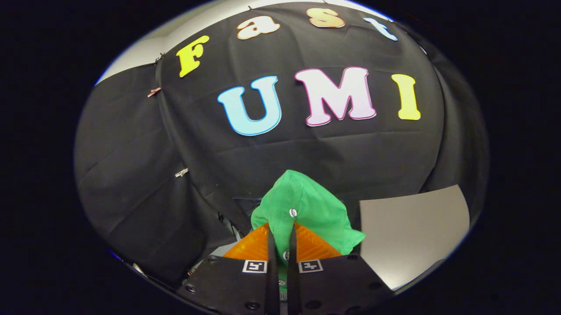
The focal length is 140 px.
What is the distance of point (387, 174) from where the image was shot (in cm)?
71.3

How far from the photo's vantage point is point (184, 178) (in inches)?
33.13

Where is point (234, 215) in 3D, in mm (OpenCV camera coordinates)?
(-422, 507, 1088)

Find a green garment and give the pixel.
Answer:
[303,205]

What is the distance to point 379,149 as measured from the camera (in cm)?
65.4

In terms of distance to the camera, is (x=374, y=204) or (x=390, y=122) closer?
(x=374, y=204)

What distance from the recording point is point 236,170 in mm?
846

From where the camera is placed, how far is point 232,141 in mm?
750

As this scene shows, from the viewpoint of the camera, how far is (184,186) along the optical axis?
2.738ft

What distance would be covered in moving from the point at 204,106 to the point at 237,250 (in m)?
0.830

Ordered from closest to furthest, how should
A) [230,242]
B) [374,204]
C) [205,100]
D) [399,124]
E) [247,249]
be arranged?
1. [247,249]
2. [374,204]
3. [399,124]
4. [205,100]
5. [230,242]

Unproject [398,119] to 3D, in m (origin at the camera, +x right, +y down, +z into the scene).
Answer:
(0.600, -0.266, 0.543)

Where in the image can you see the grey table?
(412,227)

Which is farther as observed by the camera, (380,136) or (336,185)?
(336,185)

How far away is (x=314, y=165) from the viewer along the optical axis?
75.8cm

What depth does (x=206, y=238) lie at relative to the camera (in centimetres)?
98.4

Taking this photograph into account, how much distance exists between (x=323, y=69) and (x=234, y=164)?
2.490 ft

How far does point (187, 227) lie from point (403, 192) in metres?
1.638

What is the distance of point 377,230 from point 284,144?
60.0 centimetres
